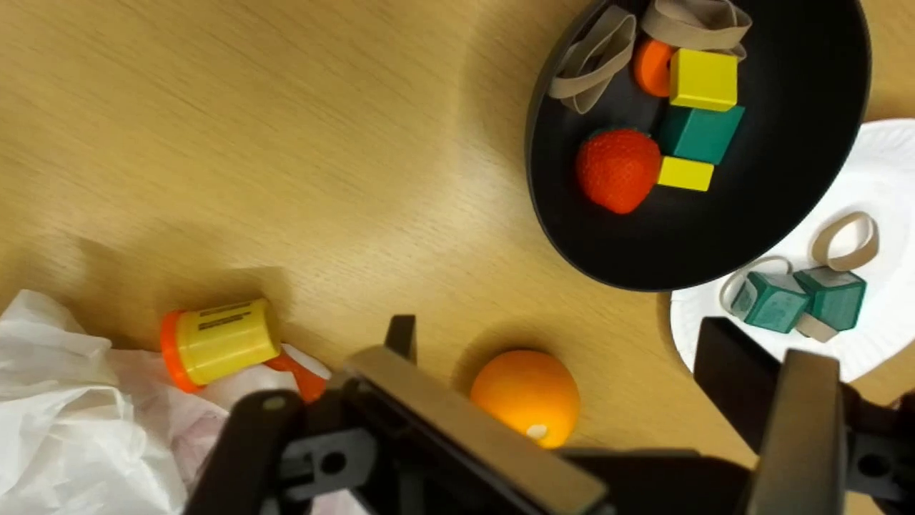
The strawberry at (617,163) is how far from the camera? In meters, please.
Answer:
Around 0.29 m
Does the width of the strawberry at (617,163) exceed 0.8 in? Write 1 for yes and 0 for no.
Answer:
1
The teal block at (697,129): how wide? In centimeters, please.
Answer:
Around 3 cm
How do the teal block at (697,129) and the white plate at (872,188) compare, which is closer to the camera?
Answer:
The teal block
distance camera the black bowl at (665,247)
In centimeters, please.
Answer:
Around 33 cm
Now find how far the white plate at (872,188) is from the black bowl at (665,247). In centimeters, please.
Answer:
Around 16 cm
